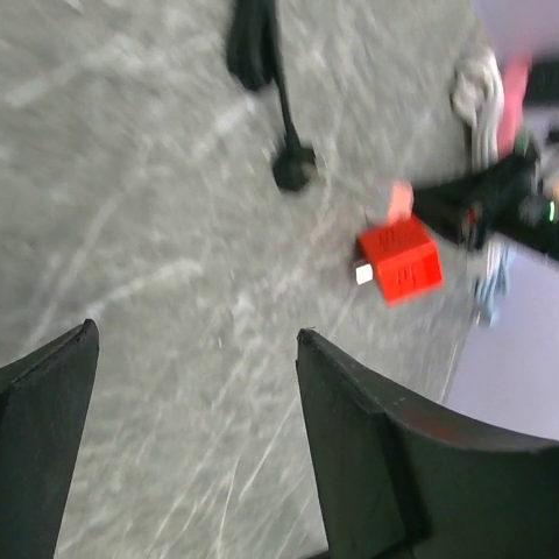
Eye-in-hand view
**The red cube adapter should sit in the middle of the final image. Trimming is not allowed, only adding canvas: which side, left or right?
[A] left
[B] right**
[B] right

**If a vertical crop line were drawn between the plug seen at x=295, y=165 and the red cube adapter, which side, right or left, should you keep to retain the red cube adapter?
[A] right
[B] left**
[A] right

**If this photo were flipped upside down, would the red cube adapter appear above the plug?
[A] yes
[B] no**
[A] yes

